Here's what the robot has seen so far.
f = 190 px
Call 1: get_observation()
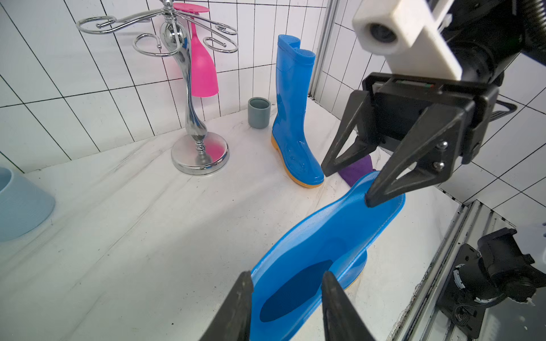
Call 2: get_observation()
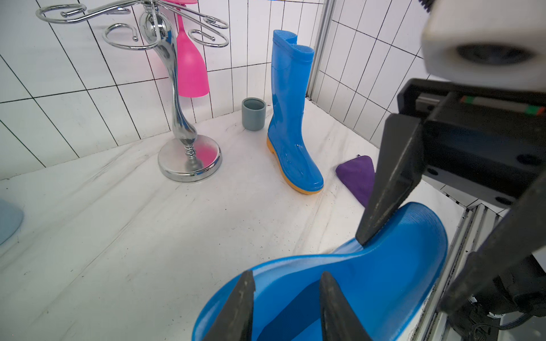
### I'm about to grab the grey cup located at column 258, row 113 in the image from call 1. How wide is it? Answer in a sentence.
The grey cup located at column 258, row 113 in the image from call 1 has a width of 7.1 cm.

